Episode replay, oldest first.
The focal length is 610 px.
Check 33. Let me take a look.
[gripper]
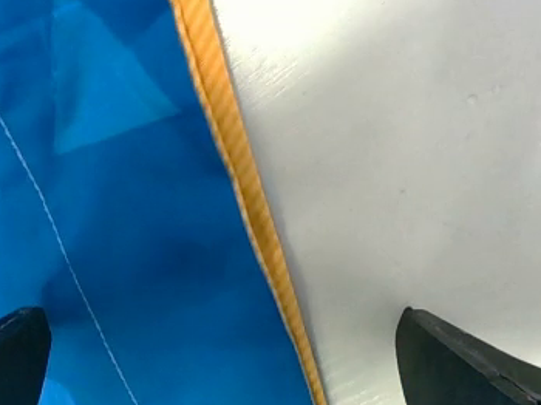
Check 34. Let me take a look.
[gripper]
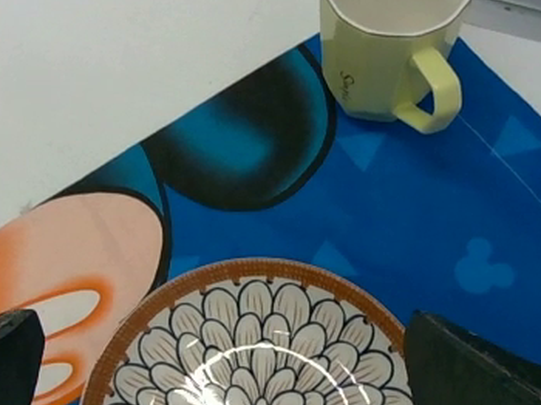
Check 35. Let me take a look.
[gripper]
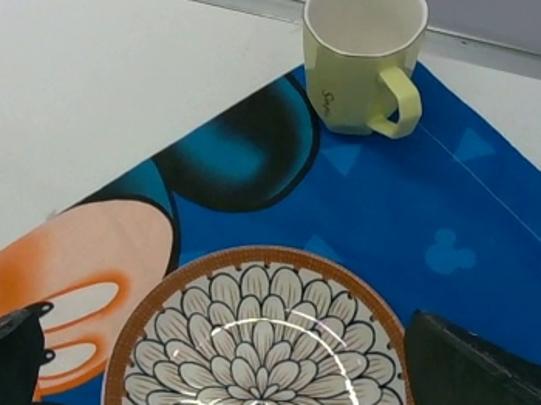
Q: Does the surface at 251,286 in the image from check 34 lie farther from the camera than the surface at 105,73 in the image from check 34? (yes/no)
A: no
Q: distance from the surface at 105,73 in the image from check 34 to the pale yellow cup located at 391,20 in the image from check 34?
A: 22.1 cm
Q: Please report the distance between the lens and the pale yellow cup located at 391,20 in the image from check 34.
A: 37.6 cm
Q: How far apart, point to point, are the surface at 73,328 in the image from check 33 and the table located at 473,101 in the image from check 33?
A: 10.7 cm
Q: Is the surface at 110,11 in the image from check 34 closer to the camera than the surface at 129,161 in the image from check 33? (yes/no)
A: no
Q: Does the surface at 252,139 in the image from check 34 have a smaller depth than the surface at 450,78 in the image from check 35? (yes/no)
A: yes
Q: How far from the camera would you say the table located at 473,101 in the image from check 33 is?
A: 13.1 cm
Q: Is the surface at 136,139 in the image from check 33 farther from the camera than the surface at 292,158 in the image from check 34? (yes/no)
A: no
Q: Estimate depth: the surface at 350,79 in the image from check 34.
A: 38.8 cm
